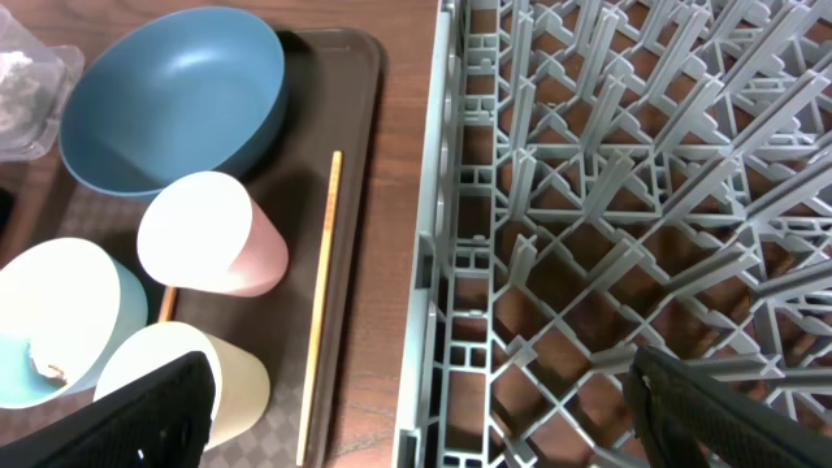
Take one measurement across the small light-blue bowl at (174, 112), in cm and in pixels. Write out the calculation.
True size ~ 19.6 cm
Edges: (60, 133), (284, 73)
Size in the image = sqrt((284 - 60)**2 + (133 - 73)**2) = 232 px
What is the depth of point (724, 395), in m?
0.068
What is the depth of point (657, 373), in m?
0.081
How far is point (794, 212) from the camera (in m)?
0.287
